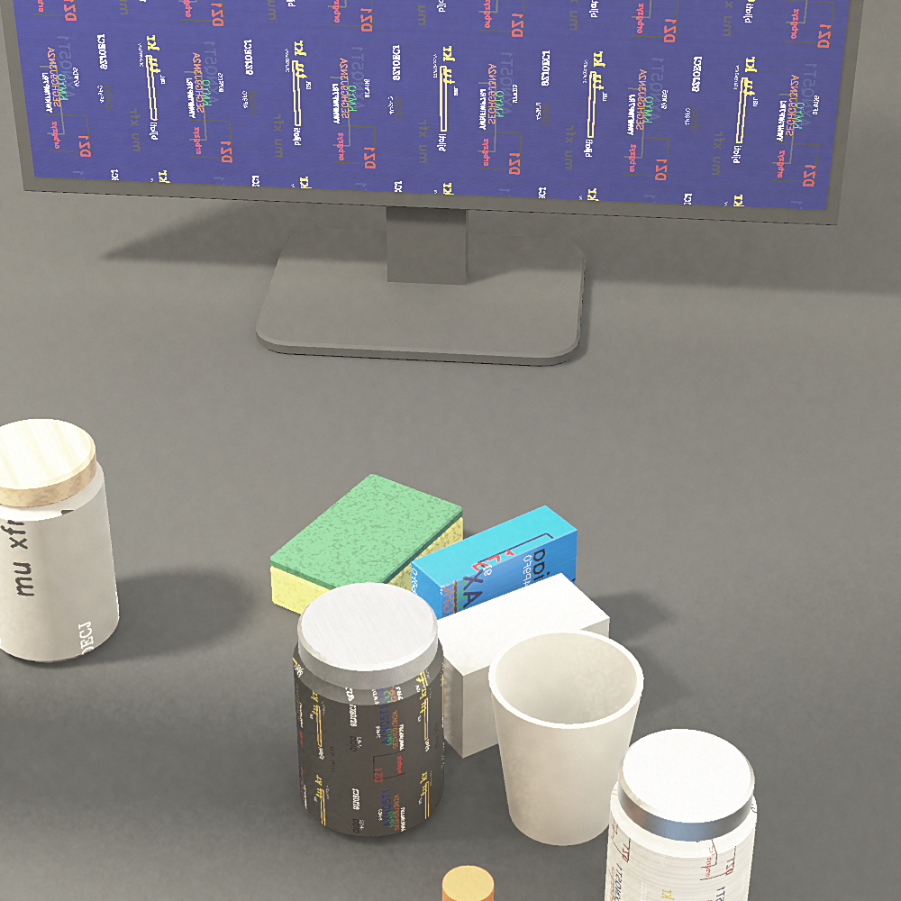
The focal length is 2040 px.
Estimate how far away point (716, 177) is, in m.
1.357
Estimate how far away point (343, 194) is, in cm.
139.0
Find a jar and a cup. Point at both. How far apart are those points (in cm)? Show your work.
Jar: pixel (369, 709), depth ≈ 93.9 cm
Cup: pixel (560, 758), depth ≈ 94.5 cm
Offset in the image plane ≈ 9.1 cm
Depth offset = 94.5 - 93.9 = 0.6 cm
Straight-line distance = sqrt(offset in the image plane^2 + depth offset^2) = sqrt(9.1^2 + 0.6^2) = 9.1 cm
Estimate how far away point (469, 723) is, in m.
1.029
